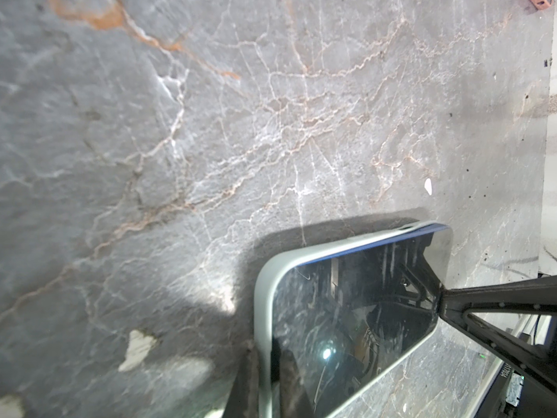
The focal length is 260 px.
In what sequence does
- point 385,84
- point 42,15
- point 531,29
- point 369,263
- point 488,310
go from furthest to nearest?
point 531,29
point 488,310
point 385,84
point 369,263
point 42,15

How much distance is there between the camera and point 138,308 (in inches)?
2.95

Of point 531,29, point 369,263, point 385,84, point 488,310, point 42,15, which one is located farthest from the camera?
point 531,29

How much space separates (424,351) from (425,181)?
119 mm

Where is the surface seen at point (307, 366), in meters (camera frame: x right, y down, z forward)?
(0.011, 0.058, 0.103)

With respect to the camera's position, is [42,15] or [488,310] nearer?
[42,15]

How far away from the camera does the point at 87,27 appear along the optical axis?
6.4 centimetres

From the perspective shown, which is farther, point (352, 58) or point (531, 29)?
point (531, 29)

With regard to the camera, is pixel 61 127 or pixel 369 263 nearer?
pixel 61 127

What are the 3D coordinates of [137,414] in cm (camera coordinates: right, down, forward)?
(-4.2, 5.7, 7.6)

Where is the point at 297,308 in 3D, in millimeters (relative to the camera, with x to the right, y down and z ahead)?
(7, 35, 97)

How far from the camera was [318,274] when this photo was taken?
0.101m

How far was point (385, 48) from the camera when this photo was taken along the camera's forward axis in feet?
0.471

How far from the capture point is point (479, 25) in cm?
22.6

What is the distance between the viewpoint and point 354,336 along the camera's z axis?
12.0cm

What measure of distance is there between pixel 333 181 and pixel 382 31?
0.272 feet

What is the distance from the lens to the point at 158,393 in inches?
3.14

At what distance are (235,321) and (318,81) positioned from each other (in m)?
0.098

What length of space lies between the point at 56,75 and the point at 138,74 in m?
0.019

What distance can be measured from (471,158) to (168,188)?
10.14 inches

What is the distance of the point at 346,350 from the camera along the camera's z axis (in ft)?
0.384

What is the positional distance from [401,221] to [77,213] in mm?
162

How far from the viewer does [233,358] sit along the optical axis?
0.096 meters
